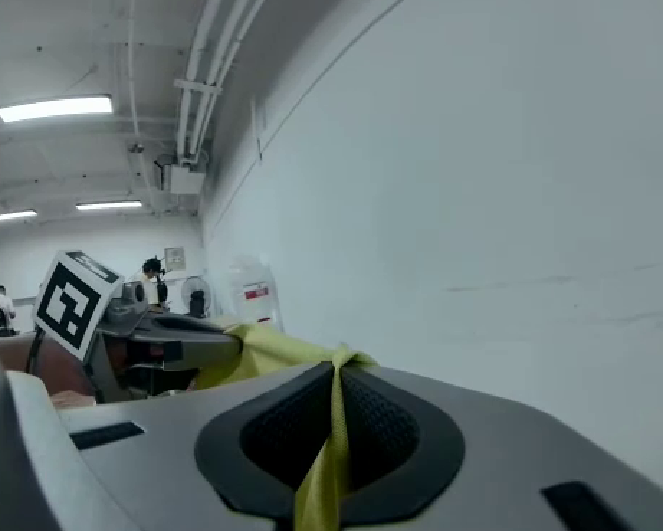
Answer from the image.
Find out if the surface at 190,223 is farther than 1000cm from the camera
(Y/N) N
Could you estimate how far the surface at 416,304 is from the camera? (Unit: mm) Around 670mm
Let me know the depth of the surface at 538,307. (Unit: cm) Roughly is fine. Around 39cm
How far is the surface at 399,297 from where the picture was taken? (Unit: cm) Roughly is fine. Around 72cm
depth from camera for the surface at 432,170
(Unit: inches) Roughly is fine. Around 22in
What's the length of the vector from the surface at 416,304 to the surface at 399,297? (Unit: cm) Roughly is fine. Around 7cm
